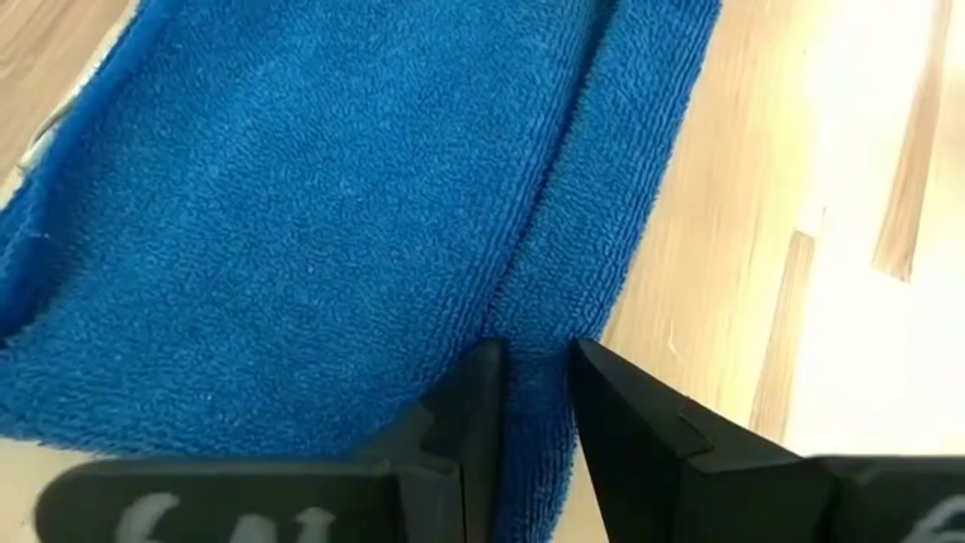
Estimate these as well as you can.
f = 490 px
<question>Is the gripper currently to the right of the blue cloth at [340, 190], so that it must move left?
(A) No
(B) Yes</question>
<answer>B</answer>
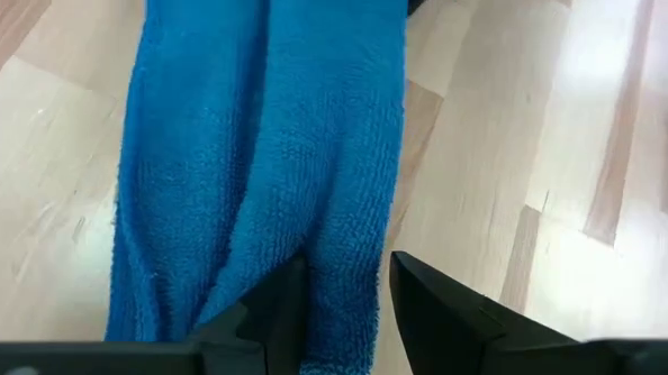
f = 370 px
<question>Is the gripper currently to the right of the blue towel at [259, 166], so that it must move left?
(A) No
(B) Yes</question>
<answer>B</answer>
